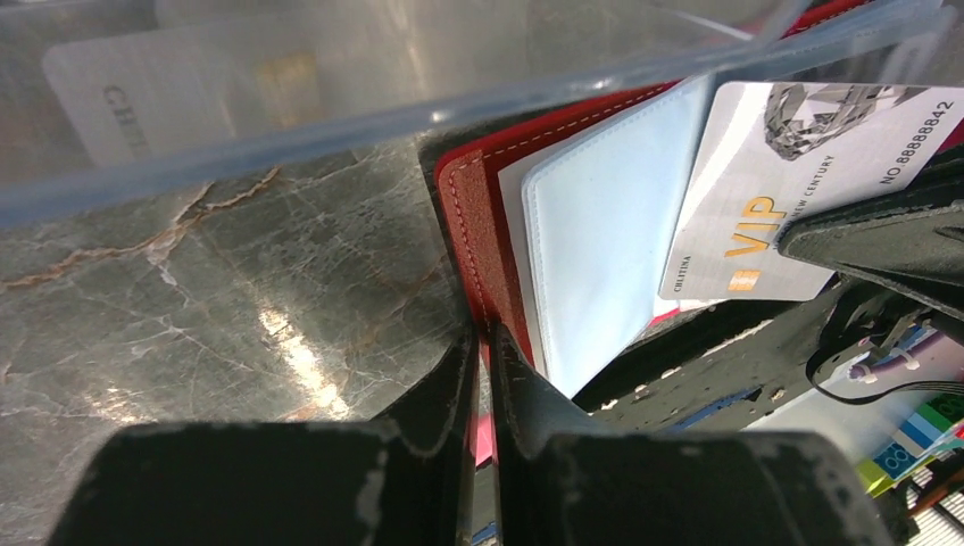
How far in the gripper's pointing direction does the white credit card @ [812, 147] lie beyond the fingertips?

26 millimetres

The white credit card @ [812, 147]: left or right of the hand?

Right

